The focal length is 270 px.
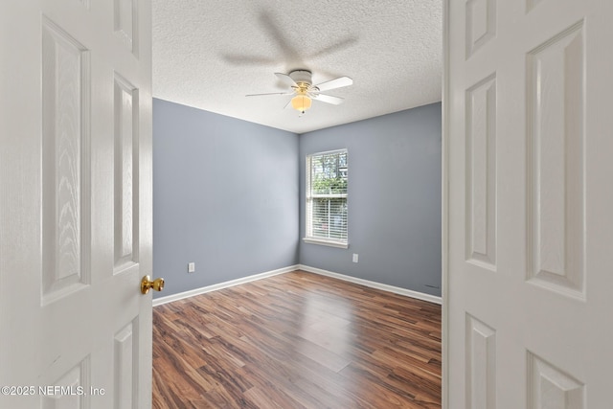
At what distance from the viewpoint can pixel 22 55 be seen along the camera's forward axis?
1.59ft

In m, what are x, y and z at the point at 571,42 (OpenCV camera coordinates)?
(0.62, -0.38, 0.64)

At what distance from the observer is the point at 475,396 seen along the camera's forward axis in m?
0.96

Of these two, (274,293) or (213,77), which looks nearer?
(213,77)

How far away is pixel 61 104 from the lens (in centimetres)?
61

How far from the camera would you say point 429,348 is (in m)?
2.33

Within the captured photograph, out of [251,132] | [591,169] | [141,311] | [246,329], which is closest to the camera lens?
[591,169]

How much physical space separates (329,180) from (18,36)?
4274 mm

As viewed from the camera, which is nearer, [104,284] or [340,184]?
[104,284]

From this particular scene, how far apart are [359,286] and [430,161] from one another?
6.60ft

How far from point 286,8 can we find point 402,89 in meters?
1.76

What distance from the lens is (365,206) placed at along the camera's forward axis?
4129 mm

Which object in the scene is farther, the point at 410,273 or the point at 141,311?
the point at 410,273

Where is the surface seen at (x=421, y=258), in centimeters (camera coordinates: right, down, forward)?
(150, 70, 356)

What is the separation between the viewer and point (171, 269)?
342 cm

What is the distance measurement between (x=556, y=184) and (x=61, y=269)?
1.18m

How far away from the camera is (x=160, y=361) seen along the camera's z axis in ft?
6.98

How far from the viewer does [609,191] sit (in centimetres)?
56

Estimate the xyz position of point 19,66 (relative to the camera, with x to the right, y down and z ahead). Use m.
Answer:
(-0.50, -0.24, 0.48)

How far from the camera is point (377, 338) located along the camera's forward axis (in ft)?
8.20

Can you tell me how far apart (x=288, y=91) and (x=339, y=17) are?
1286 mm

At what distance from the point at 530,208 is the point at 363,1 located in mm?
1626

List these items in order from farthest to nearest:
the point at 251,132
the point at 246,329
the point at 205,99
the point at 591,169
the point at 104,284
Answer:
the point at 251,132 > the point at 205,99 > the point at 246,329 > the point at 104,284 > the point at 591,169
